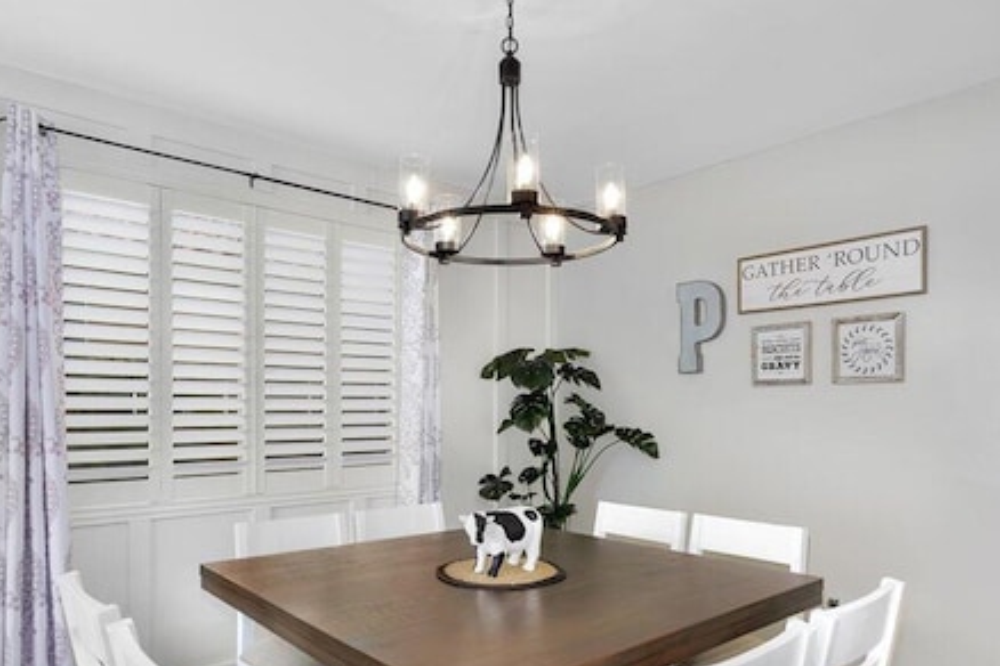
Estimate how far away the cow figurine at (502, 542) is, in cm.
193.1
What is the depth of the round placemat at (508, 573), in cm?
192.5
